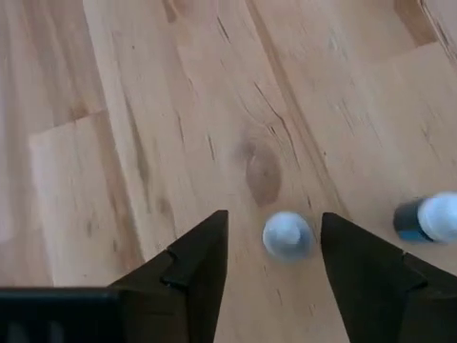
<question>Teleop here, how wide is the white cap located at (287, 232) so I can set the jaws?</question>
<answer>Around 0.6 inches across.</answer>
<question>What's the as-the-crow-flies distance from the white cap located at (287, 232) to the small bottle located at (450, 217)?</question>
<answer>My estimate is 2.1 inches.</answer>
